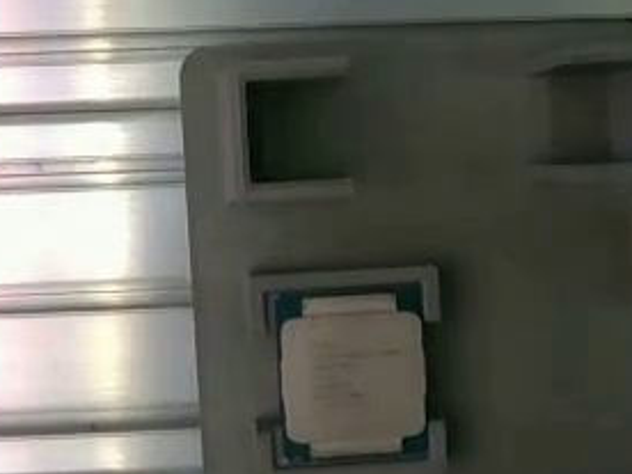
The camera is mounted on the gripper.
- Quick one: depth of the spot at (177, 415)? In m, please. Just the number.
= 0.294
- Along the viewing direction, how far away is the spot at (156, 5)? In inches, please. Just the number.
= 11.0
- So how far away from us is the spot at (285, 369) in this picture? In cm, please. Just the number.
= 27.4
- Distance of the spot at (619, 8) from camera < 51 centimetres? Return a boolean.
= True
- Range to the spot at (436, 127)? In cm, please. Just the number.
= 28.5
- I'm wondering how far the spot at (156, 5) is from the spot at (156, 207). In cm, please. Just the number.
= 6.4
